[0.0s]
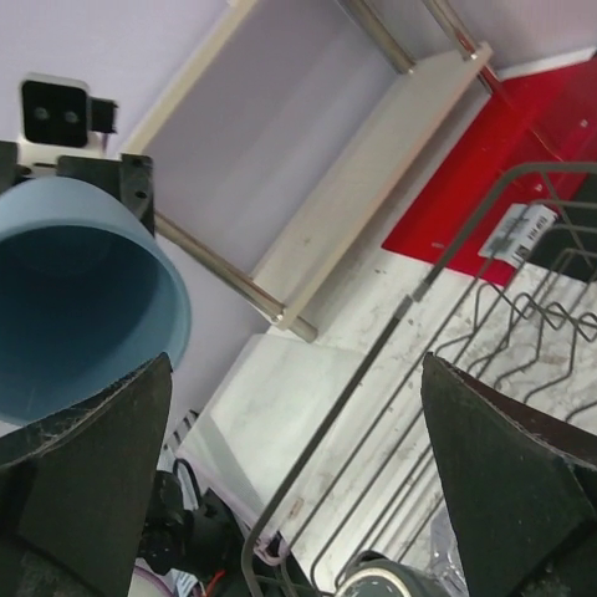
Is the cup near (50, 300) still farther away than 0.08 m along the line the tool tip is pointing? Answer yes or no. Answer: no
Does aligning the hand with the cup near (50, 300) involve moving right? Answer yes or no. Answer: no
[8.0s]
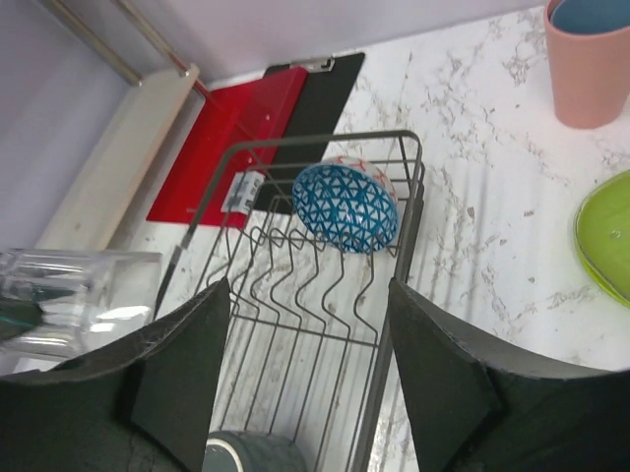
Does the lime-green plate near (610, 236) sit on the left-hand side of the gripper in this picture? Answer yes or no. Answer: no
